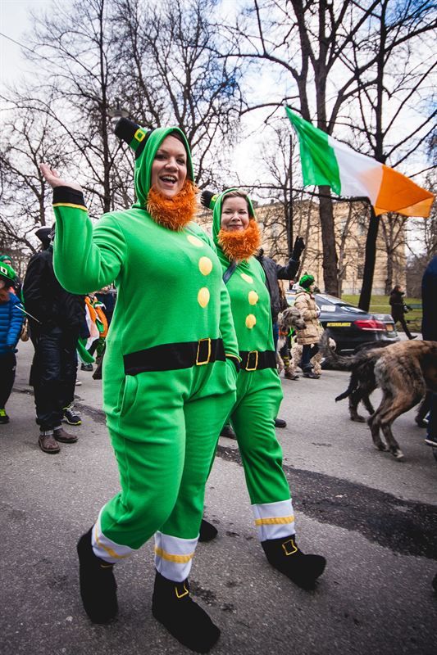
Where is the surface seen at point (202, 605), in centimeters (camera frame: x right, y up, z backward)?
(-7, -127, -205)

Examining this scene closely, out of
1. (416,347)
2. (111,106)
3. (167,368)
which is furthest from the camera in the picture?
(111,106)

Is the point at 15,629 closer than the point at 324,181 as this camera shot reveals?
Yes

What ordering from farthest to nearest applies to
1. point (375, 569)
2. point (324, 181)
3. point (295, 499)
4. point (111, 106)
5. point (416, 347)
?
point (111, 106)
point (324, 181)
point (416, 347)
point (295, 499)
point (375, 569)

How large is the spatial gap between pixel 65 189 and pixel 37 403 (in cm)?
344

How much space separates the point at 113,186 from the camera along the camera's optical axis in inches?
728

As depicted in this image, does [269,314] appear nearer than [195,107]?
Yes

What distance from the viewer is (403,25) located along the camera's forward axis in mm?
11953

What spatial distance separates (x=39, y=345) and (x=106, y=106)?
1478 centimetres

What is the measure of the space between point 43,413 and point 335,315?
24.2ft

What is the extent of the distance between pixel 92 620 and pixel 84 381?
6481mm

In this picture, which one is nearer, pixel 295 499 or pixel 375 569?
pixel 375 569

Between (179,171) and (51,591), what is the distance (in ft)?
6.71

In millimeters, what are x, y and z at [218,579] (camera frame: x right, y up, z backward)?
(0, -1275, -2266)

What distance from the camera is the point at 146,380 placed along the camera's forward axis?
5.52 ft

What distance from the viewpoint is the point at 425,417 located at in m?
5.93

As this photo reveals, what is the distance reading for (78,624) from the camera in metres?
1.90

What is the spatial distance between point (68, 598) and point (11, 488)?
1.59 m

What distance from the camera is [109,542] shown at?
175 cm

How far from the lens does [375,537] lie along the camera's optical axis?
2.80 metres

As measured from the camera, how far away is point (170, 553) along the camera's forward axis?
1.83 metres

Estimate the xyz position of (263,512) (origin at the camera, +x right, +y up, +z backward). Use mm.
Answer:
(230, -945, -2289)

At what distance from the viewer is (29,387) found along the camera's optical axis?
7.23m
